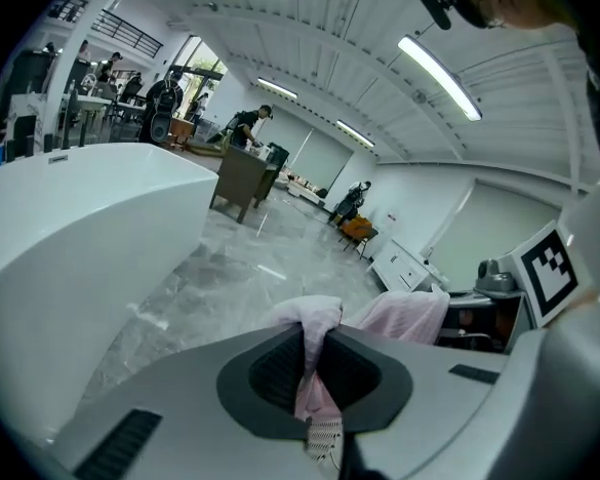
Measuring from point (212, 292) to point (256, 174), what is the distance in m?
1.22

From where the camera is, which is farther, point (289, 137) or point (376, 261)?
point (289, 137)

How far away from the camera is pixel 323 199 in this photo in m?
5.18

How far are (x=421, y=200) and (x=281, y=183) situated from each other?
13.489 feet

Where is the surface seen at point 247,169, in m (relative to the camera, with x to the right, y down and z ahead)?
(-0.552, -0.738, 1.526)

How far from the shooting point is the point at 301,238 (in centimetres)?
239.7

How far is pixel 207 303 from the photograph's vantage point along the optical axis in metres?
0.79

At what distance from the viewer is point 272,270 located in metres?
1.38

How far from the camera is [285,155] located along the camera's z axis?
266.2cm

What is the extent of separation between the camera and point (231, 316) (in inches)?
31.64

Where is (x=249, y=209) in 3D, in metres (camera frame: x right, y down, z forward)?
(-0.761, -0.459, 2.286)

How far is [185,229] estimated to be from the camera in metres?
0.80

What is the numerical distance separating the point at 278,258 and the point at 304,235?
109.7cm

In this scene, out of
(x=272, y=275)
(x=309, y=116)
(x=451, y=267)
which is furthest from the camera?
(x=309, y=116)

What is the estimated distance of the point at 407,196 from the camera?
316.4 centimetres

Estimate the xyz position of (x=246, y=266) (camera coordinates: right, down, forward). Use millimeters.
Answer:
(-440, 214, 1237)

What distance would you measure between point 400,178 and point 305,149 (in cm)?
304.7

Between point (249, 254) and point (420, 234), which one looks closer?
point (249, 254)

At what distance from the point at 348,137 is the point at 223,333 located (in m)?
5.65

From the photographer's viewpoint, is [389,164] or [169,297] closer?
[169,297]

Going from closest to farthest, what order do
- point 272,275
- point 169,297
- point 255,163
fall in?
point 169,297 < point 272,275 < point 255,163

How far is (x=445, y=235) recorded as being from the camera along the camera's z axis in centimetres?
204.3

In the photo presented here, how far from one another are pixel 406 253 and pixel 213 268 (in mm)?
2443
